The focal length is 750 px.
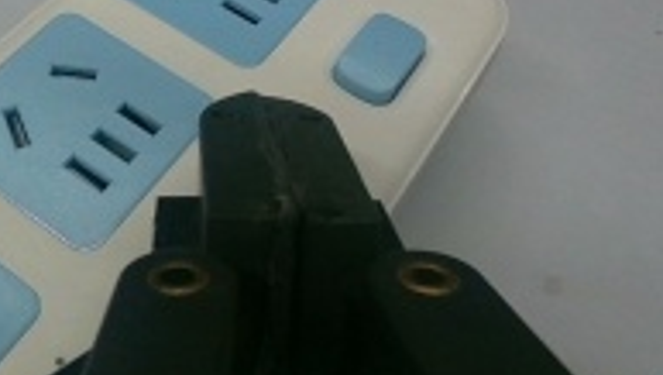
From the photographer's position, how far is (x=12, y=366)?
3.73 inches

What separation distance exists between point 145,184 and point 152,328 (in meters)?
0.051

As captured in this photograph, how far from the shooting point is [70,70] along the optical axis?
11.8cm

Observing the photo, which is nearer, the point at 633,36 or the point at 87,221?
the point at 87,221

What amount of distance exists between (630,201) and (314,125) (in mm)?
94

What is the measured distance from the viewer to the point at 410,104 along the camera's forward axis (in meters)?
0.129

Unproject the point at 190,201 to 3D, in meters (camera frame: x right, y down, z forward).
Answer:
(-0.017, 0.002, 0.089)

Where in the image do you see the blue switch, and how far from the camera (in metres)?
(376, 60), 0.130 metres

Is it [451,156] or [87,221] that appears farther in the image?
[451,156]

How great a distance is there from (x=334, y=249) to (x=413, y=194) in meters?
0.080

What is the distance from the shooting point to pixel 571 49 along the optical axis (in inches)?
7.20

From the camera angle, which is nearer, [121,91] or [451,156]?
[121,91]

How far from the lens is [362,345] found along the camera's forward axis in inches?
2.97

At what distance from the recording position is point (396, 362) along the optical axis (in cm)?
6.8

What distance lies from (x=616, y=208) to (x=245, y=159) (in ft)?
0.335

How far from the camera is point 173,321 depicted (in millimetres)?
65

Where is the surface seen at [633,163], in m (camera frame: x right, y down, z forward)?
(0.062, -0.006, 0.170)

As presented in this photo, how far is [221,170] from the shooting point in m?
0.083
